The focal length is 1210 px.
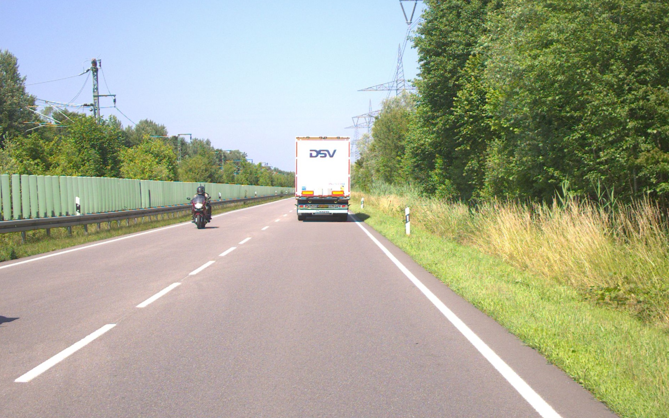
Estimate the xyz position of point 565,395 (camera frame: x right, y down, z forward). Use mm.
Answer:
(1742, 1398, 9154)

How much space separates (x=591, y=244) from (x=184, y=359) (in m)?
9.15

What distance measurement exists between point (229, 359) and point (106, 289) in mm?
7789

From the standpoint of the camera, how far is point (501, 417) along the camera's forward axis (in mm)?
8232

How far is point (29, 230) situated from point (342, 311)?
733 inches

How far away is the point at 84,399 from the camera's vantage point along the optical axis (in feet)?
29.1

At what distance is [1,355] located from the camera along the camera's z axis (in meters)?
11.1

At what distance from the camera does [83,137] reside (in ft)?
197

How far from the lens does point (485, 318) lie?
14.5 m

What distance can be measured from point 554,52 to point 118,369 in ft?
70.9

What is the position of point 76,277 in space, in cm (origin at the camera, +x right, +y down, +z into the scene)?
(-440, 116, 2064)

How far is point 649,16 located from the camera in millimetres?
25811

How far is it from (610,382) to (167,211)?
145ft

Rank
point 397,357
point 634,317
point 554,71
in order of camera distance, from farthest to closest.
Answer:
point 554,71 → point 634,317 → point 397,357

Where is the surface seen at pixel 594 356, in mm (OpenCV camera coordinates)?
(2280, 1284, 10648)

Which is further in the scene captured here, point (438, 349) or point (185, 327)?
point (185, 327)

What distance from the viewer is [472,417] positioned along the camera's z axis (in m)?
8.26

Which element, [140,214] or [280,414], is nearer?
[280,414]

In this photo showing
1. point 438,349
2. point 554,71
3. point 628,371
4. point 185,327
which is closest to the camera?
point 628,371

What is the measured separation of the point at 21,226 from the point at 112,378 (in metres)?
22.6

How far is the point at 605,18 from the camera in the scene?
89.2 feet

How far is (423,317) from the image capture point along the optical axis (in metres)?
14.6

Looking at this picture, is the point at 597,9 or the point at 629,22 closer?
the point at 597,9
